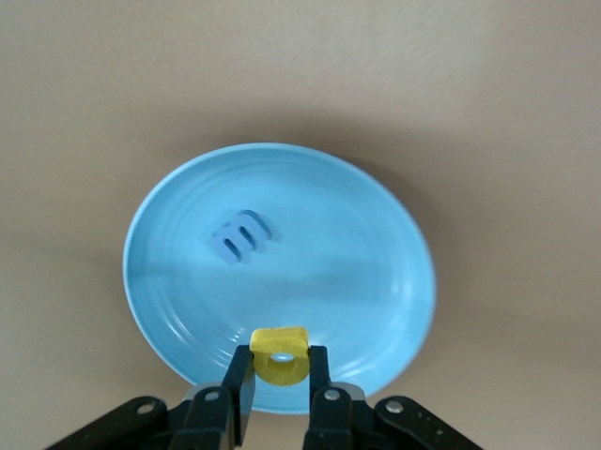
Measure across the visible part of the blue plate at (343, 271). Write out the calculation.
Physical span ≈ 18.9 cm
Opposite edges: (124, 256), (433, 276)
Span in pixels = sqrt((433 - 124)^2 + (276 - 256)^2) = 310 px
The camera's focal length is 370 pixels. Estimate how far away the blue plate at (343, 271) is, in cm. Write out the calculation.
Depth = focal length * physical span / span in pixels = 370 * 18.9 / 310 = 22.6 cm
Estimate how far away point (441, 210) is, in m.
0.23
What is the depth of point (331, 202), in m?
0.22
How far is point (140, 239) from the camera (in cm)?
22.7
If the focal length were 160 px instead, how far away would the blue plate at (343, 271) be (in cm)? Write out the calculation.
Depth = focal length * physical span / span in pixels = 160 * 18.9 / 310 = 9.8 cm
